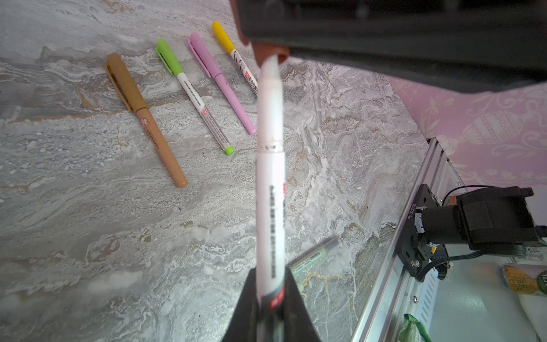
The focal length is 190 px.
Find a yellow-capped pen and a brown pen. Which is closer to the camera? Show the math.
Yellow-capped pen: pixel (221, 34), depth ≈ 25.9 cm
Brown pen: pixel (124, 84), depth ≈ 18.4 cm
Depths: 18.4 < 25.9
Closer to the camera: brown pen
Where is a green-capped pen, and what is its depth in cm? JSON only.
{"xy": [164, 51], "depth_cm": 21.4}
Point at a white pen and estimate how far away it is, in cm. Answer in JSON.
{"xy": [270, 153], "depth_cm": 6.1}
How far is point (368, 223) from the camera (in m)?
0.315
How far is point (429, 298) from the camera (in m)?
0.335
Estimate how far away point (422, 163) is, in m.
0.472
